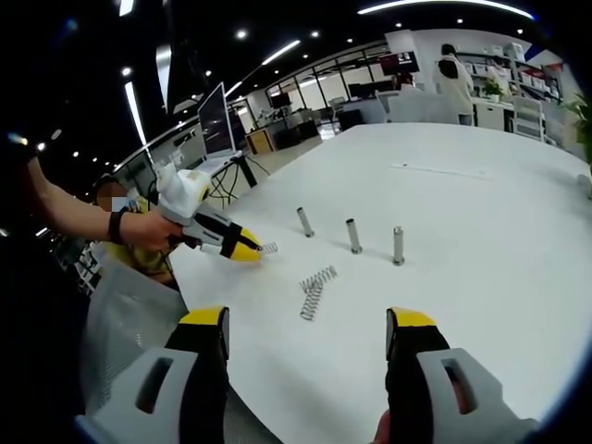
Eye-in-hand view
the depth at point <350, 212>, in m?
It's 0.380 m away.

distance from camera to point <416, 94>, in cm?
The depth is 83.9 cm.

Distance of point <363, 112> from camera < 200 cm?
No.

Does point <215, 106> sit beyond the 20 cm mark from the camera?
Yes.

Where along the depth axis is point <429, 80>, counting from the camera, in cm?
It's roughly 236.3 cm from the lens.

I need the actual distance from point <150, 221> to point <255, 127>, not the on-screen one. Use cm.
My estimate is 591.2 cm.

